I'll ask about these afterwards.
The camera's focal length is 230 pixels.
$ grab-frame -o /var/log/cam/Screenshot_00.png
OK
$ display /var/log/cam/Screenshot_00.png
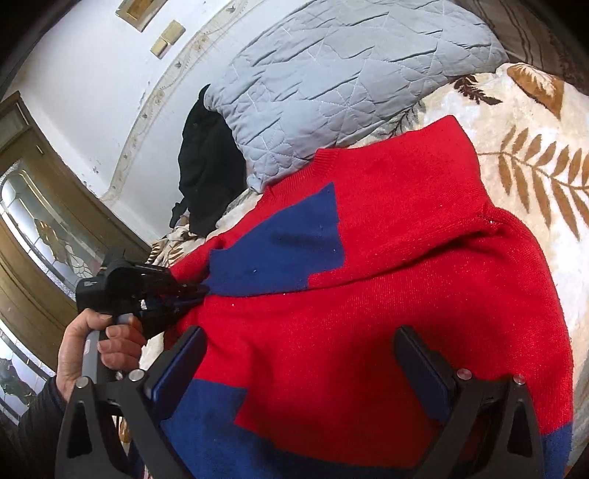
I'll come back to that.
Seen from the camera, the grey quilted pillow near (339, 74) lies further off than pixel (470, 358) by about 174 mm.
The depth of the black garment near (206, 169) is 510 mm.
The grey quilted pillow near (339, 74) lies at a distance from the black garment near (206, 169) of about 396 mm.
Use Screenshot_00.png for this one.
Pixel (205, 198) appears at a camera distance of 533 mm.
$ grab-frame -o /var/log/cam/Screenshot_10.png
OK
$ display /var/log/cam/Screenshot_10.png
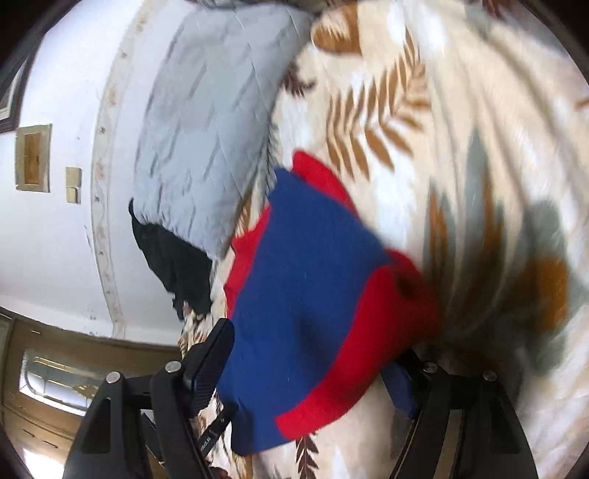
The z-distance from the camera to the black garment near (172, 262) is 612 mm.
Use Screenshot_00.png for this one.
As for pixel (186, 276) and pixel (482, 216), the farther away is pixel (186, 276).
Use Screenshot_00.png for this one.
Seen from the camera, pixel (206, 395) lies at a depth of 165 mm.
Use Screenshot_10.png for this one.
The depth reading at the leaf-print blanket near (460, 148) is 86 mm.
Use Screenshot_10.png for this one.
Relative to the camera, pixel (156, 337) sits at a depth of 1267 mm.
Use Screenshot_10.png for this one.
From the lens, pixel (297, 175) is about 230 mm away.
